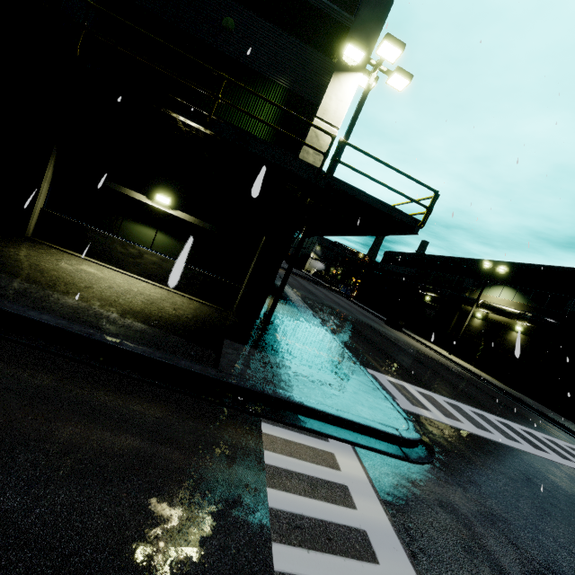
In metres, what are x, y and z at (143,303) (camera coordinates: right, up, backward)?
(-4.11, -0.45, -8.20)

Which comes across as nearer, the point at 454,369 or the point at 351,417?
the point at 351,417

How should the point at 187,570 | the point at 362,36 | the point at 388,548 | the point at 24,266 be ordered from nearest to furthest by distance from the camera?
1. the point at 187,570
2. the point at 388,548
3. the point at 24,266
4. the point at 362,36

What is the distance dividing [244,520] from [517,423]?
1575 cm

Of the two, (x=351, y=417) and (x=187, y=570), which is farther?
(x=351, y=417)

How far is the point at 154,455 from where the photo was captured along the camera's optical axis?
3.59 m

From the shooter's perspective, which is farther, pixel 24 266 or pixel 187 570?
pixel 24 266

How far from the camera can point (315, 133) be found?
32.9ft

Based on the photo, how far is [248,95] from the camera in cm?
970

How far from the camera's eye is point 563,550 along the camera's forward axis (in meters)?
5.29

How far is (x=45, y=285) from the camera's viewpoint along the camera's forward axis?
691 centimetres

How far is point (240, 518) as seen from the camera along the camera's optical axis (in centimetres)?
326

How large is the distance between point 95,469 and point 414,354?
21.7 metres

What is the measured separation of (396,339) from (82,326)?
81.7 feet

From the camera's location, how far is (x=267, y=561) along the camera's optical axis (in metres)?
2.94

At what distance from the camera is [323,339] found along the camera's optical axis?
40.8 feet

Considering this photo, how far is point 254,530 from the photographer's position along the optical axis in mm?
3195

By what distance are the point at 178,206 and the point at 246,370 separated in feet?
21.6

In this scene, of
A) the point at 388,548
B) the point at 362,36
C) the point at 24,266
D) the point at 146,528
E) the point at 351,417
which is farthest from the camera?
the point at 362,36

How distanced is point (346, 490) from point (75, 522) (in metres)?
3.50

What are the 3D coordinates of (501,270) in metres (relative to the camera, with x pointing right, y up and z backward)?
(21.14, 1.64, -28.36)

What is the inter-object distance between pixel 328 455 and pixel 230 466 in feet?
6.47

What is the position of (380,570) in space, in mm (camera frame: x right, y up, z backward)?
(1087, -3312, -3359)
